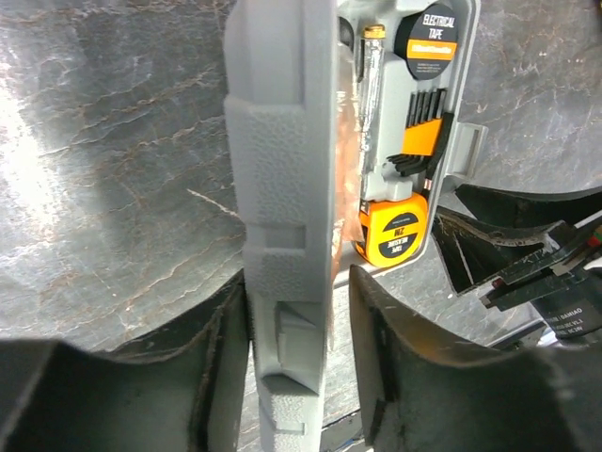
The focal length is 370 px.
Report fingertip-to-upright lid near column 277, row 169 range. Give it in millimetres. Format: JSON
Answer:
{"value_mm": 68}
